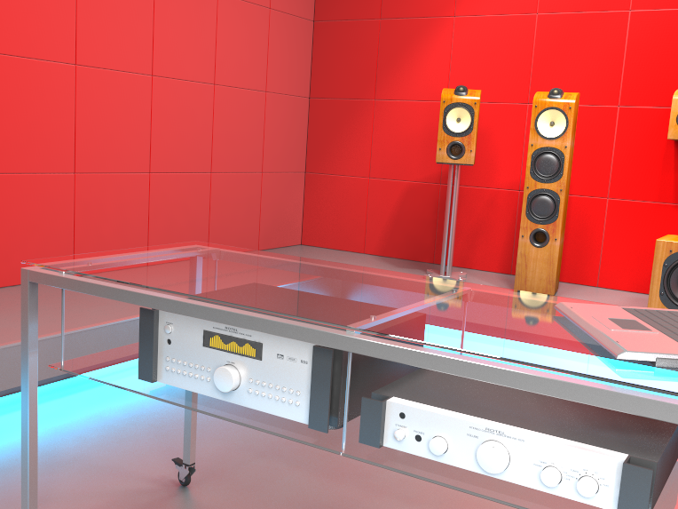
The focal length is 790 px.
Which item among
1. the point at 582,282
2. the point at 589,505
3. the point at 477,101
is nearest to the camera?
the point at 589,505

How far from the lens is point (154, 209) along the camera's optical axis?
13.7ft

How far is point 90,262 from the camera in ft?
5.38

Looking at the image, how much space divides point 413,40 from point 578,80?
1049mm

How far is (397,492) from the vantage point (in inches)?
87.8

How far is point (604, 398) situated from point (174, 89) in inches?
140

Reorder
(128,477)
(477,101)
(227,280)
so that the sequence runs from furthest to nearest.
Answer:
(477,101) → (128,477) → (227,280)

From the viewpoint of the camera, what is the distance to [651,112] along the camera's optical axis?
425 centimetres

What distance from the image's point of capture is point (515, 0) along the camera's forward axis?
4.57 meters

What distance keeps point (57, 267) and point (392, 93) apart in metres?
3.73

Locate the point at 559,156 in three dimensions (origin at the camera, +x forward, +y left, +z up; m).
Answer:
(3.98, -1.10, 0.49)

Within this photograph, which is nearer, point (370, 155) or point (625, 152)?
point (625, 152)

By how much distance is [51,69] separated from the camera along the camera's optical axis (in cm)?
351

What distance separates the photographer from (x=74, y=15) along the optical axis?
359 centimetres

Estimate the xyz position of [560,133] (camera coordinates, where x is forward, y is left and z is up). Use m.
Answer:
(3.97, -1.10, 0.60)

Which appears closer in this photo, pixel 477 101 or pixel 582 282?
pixel 477 101

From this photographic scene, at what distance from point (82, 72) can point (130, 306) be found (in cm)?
121

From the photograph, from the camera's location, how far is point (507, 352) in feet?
3.70

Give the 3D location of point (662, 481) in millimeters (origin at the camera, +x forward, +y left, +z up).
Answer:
(1148, -467, -329)

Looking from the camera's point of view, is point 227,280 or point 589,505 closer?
point 589,505

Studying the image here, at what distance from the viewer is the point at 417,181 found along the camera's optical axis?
4982mm

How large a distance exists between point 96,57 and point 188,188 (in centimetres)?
93

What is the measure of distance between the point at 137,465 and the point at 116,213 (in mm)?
1942
